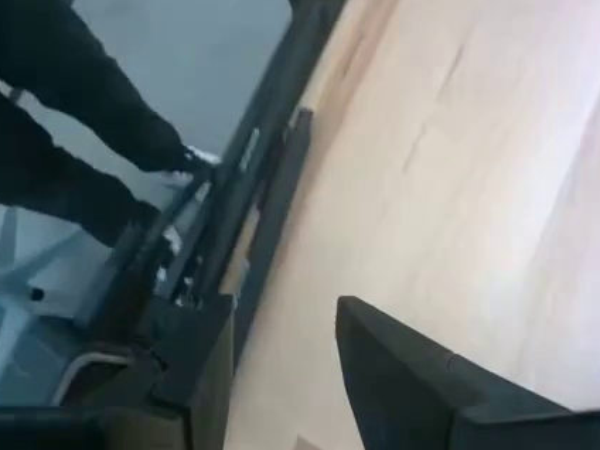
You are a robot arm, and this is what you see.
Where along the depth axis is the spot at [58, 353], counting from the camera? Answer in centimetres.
Approximately 12.7 centimetres.

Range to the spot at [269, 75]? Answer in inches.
7.9 inches or so.

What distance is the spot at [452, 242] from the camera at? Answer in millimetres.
It's 160 millimetres away.

